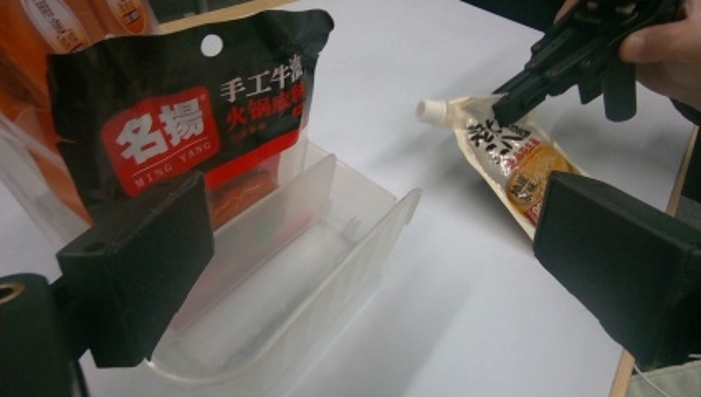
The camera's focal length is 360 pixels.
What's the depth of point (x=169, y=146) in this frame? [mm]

135 mm

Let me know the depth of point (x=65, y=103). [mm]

105 mm

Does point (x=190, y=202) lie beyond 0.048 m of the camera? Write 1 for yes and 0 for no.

1

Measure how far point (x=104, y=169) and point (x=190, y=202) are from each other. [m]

0.062 m

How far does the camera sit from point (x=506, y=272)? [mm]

248 mm

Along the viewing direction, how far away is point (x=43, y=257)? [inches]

8.6 in

